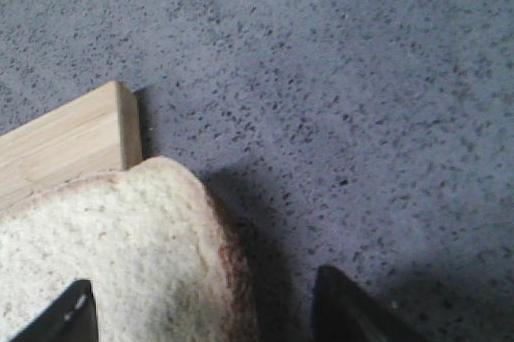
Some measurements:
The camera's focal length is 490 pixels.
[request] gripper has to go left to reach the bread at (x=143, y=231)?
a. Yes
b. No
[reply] a. Yes
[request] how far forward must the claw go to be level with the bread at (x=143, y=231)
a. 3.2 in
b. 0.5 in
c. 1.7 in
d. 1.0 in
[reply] c. 1.7 in
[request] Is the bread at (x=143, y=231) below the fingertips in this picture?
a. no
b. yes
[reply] a. no
